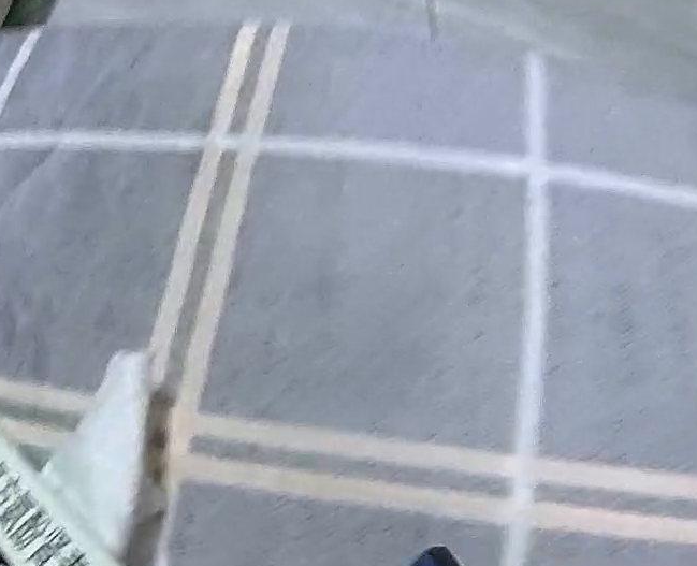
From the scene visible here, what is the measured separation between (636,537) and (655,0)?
667 millimetres

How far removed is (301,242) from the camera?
24.5 centimetres

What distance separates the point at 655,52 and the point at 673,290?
49.6 cm

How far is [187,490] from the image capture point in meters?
0.204

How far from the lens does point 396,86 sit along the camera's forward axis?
0.277 m

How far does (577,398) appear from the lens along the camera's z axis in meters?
0.217

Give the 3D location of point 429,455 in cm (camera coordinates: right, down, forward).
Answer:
(2.7, 5.5, 20.9)

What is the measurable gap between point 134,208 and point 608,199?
0.622ft

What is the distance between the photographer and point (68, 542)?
0.140m

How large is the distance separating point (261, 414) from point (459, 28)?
519 millimetres

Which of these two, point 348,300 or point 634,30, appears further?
point 634,30

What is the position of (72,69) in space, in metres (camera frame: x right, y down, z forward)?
(-0.127, -0.108, 0.290)

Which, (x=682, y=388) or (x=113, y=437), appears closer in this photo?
(x=113, y=437)

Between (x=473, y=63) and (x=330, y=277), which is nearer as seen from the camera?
(x=330, y=277)

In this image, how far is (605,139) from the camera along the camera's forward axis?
264 millimetres

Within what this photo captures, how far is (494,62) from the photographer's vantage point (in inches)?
11.14

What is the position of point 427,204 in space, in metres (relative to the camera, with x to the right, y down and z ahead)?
(0.031, -0.030, 0.251)

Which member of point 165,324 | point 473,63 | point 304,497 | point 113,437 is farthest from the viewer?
point 473,63

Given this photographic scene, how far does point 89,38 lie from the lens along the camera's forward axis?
298mm

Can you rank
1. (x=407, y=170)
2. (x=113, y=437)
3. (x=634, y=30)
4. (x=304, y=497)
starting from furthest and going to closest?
1. (x=634, y=30)
2. (x=407, y=170)
3. (x=304, y=497)
4. (x=113, y=437)

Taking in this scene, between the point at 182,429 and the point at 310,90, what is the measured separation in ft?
0.499

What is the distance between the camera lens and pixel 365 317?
23.1 cm

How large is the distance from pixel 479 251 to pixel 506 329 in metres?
0.031
